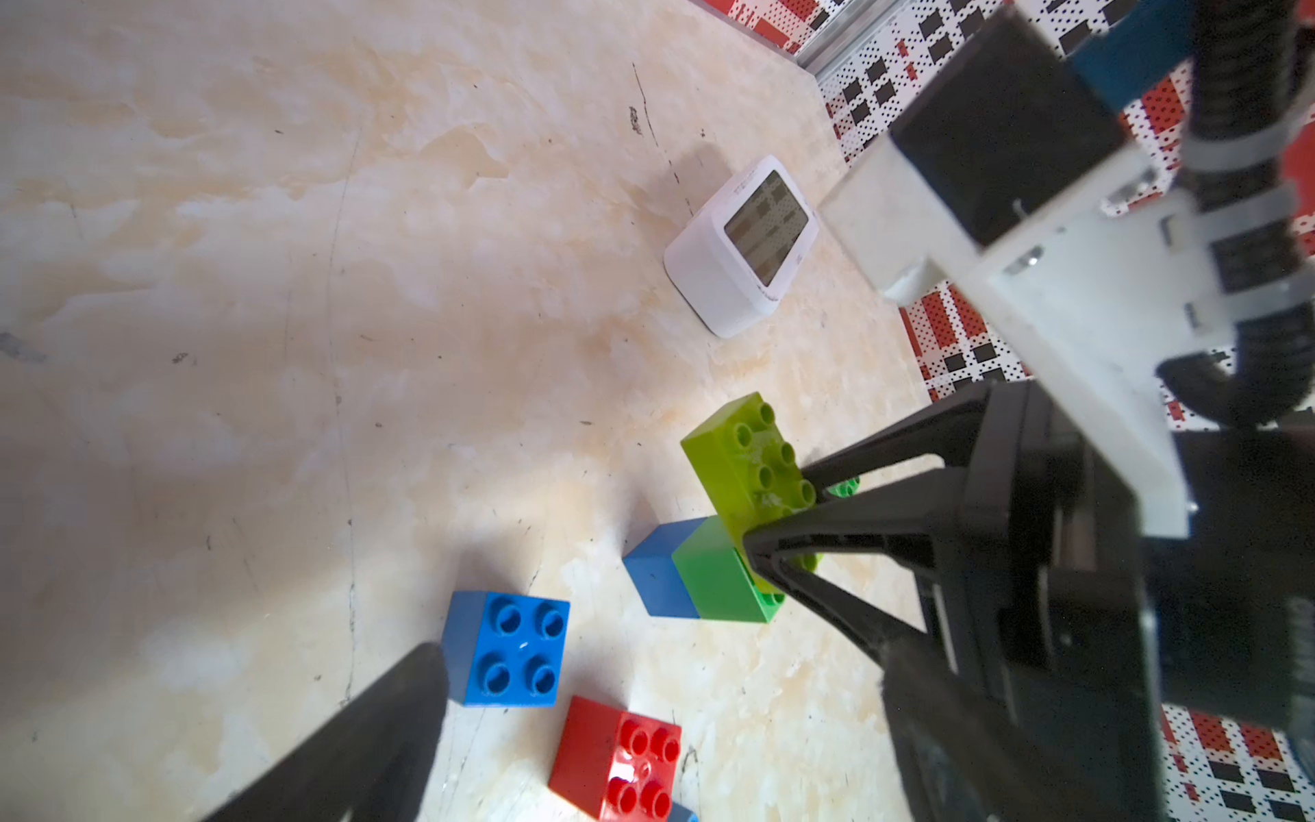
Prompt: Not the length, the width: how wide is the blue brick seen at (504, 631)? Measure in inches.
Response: 1.7 inches

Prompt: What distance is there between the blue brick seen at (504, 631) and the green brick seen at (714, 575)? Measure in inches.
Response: 3.3 inches

